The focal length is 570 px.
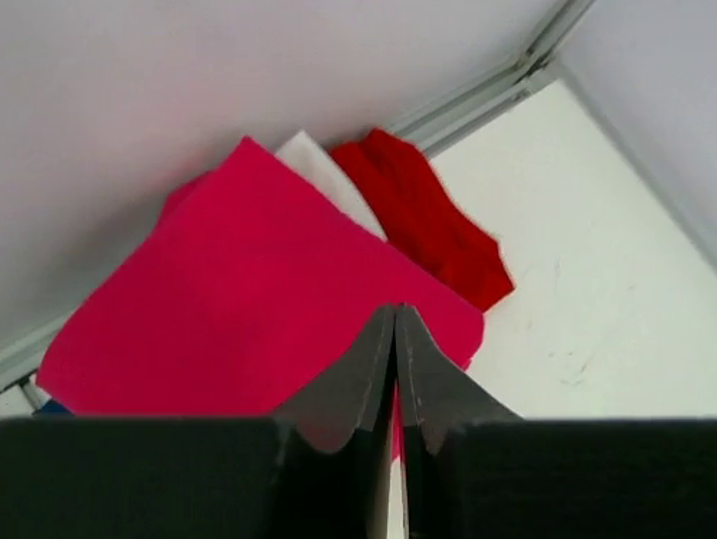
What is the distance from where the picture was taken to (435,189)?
552 mm

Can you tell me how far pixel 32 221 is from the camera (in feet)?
1.127

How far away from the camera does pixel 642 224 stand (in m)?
0.630

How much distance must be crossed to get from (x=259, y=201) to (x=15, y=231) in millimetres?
145

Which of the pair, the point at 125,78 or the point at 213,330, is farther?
the point at 213,330

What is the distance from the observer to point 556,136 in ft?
2.098

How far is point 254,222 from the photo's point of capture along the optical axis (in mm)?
393

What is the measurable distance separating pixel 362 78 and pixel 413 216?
0.139 meters

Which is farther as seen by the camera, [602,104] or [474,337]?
[602,104]

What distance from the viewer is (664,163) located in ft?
2.162

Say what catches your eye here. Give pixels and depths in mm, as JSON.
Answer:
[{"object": "white t-shirt", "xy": [328, 177], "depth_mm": 451}]

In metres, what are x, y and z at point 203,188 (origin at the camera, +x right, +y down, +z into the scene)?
(-0.103, -0.055, 0.386)

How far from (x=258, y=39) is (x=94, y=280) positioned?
26.8 centimetres

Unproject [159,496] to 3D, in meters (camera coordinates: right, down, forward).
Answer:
(-0.011, 0.012, 0.031)

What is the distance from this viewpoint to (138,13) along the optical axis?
0.246m

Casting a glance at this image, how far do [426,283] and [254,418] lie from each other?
14.75 inches

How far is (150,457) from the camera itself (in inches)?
1.29

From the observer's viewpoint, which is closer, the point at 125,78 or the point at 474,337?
the point at 125,78
